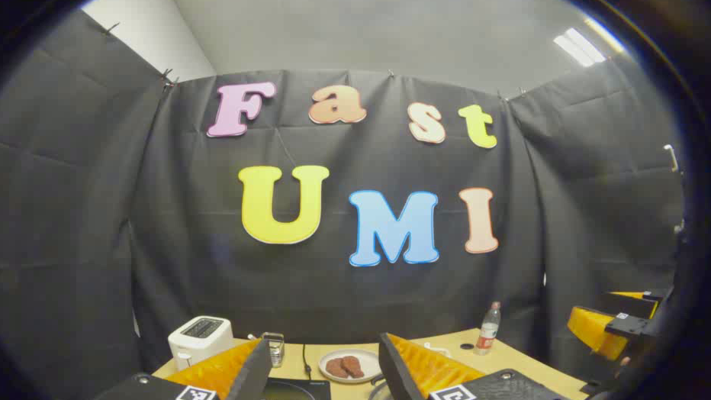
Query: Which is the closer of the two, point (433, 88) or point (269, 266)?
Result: Point (269, 266).
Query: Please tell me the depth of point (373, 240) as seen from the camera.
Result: About 94.4 centimetres.
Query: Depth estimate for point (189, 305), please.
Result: About 76.2 centimetres.
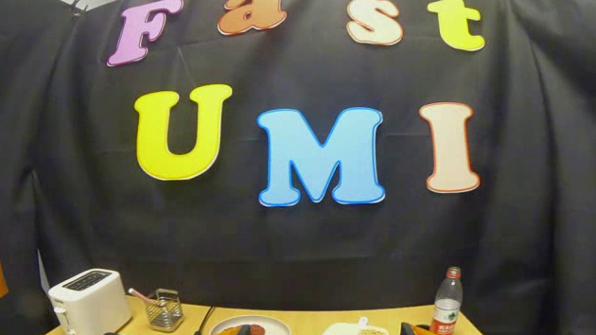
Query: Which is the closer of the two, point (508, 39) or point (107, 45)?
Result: Point (508, 39).
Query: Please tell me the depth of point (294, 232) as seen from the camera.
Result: About 86.6 centimetres.
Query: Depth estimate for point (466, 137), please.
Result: About 83.4 centimetres.
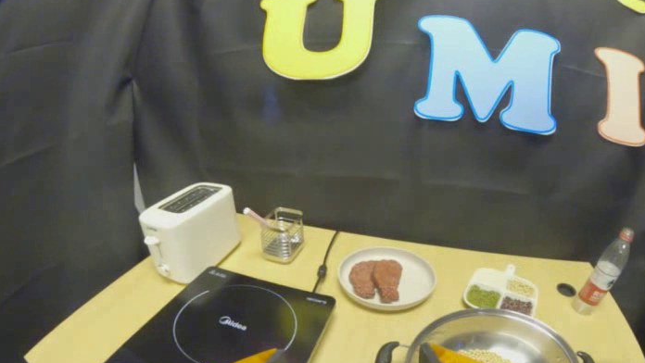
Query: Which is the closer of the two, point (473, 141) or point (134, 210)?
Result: Point (473, 141).
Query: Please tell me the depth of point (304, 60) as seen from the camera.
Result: About 74.3 centimetres.
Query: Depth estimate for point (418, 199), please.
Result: About 77.5 centimetres.
